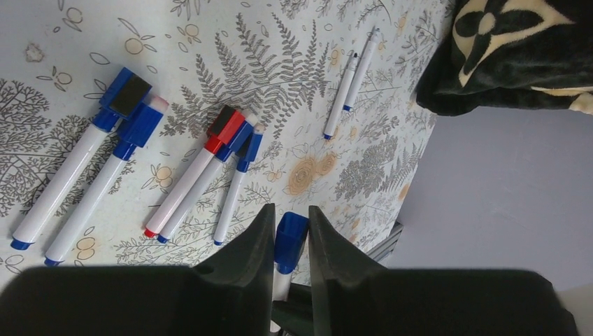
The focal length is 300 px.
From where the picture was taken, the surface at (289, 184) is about thirty-one centimetres away.
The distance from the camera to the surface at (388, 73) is thirty-six centimetres.
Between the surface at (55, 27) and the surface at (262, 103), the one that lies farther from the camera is the surface at (262, 103).
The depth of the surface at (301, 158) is thirty-one centimetres.
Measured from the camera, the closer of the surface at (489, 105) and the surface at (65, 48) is the surface at (65, 48).
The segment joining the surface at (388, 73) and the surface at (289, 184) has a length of eighteen centimetres.
